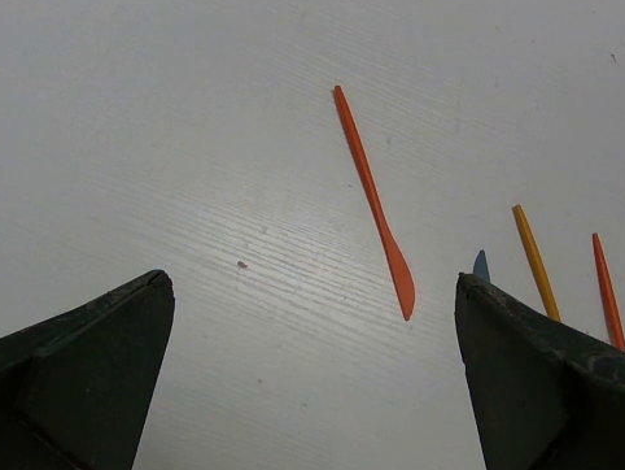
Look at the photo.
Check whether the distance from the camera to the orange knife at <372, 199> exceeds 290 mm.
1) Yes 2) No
1
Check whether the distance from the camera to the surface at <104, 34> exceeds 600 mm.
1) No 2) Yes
1
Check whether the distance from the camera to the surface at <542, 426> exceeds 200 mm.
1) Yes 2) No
2
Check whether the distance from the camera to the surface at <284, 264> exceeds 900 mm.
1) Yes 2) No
2
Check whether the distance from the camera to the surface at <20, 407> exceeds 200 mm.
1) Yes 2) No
2
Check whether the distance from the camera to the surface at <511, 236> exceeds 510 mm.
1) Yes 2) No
2
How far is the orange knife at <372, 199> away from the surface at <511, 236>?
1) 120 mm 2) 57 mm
1
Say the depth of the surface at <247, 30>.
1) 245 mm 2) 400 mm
2
